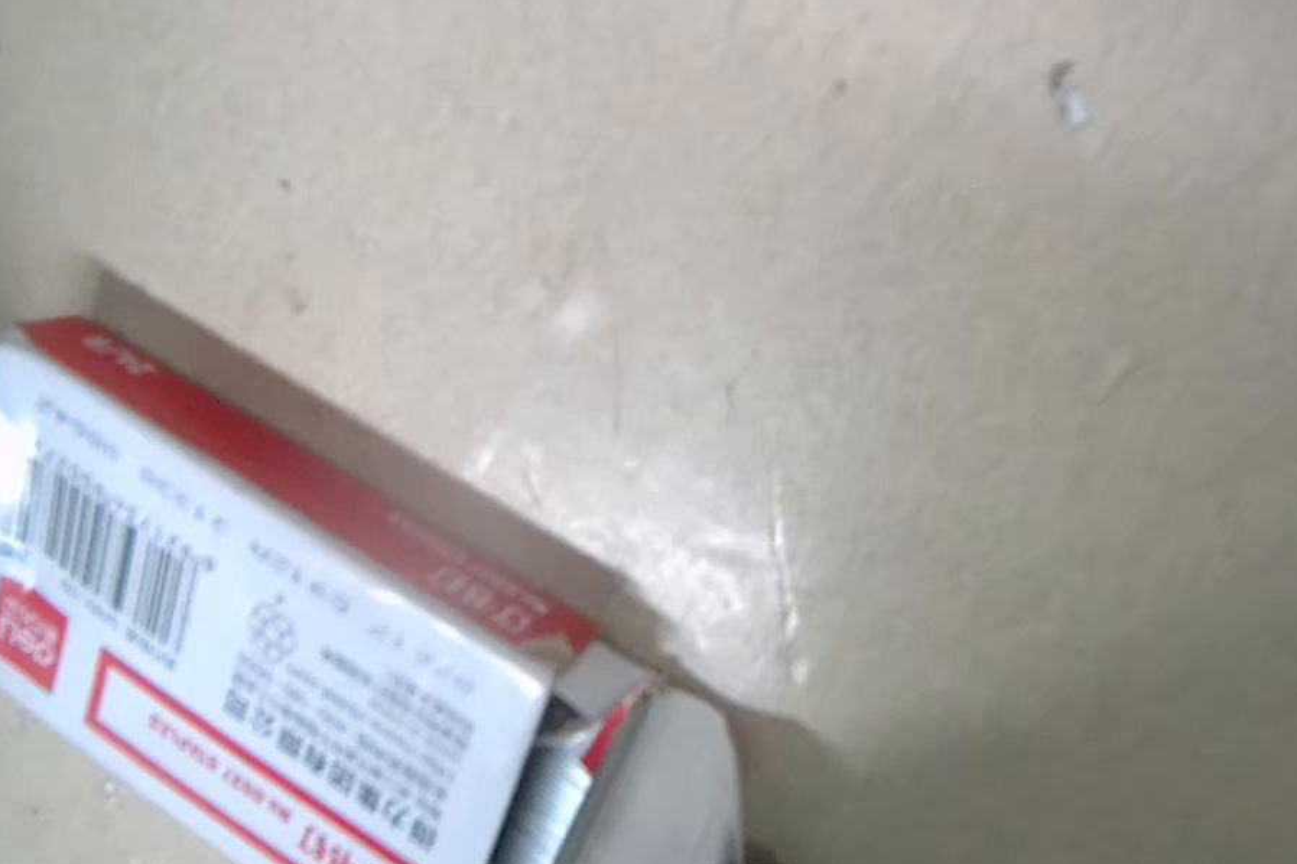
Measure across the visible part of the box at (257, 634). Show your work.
True span ≈ 4.0 cm
Endpoints: (156, 804), (352, 476)
Span in the image = √((352 - 156)² + (804 - 476)²) = 382 px
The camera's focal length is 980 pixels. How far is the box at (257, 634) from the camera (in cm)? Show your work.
Depth = focal length × true span / span in the image = 980 × 4.0 / 382 = 10.3 cm
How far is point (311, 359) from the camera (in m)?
0.102
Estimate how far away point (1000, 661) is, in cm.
8.5
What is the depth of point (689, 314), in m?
0.088
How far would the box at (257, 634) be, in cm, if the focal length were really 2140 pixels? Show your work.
Depth = focal length × true span / span in the image = 2140 × 4.0 / 382 = 22.4 cm
